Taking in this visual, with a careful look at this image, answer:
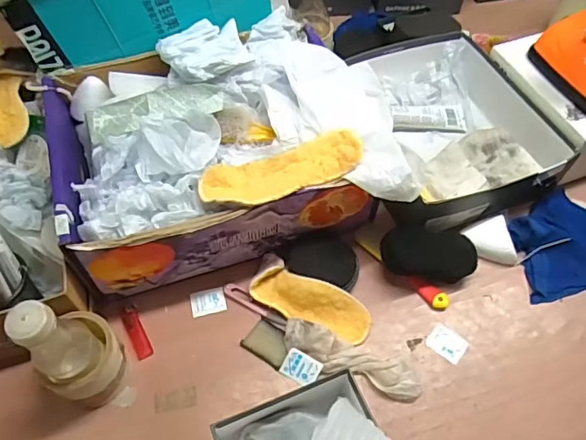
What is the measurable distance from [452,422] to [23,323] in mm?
480

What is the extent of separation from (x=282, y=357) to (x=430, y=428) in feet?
0.638

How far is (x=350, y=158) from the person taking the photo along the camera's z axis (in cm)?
62.1

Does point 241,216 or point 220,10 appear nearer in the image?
point 241,216

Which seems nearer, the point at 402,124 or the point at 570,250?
the point at 570,250

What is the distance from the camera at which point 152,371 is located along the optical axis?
630mm

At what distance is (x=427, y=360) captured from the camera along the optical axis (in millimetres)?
639

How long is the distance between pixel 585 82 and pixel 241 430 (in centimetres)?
64.7

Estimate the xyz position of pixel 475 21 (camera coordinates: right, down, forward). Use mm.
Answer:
(377, -410, 1046)

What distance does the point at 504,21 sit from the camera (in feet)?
3.347

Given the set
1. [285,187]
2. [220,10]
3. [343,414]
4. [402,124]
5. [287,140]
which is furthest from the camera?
[402,124]

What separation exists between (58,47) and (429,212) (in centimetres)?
55.8

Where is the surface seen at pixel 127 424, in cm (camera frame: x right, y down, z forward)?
(-19.6, 24.1, 59.8)

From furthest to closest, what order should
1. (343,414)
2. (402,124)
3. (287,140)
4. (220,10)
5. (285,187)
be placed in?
1. (402,124)
2. (220,10)
3. (287,140)
4. (285,187)
5. (343,414)

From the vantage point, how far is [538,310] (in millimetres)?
680

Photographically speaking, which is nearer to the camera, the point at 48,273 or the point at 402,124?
the point at 48,273

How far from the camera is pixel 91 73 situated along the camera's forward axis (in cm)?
73.4

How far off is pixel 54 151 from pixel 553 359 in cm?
68.2

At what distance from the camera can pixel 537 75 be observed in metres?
0.764

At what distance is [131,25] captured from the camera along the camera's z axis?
27.82 inches

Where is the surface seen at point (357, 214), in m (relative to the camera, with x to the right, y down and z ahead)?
(0.089, -0.008, 0.700)

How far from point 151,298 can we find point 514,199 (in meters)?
0.544

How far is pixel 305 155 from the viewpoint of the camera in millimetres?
622
